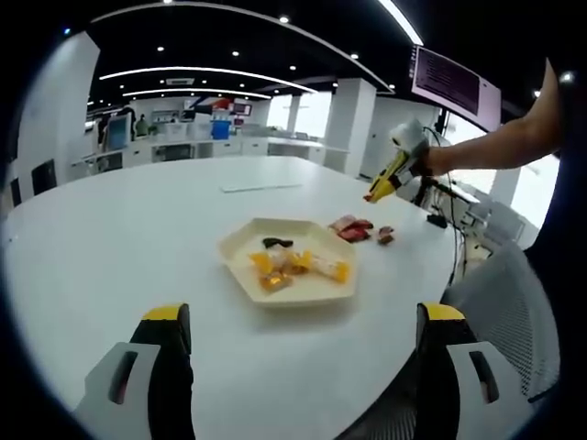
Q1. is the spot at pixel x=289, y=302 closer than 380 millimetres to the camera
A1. yes

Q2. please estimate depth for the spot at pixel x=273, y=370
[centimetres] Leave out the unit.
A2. 14.6

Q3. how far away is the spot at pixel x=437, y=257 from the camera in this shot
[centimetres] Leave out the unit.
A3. 39.3

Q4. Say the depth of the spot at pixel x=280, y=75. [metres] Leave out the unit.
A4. 4.432

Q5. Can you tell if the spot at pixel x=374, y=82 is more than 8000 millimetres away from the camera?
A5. no

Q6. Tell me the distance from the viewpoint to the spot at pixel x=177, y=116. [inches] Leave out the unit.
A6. 201.5

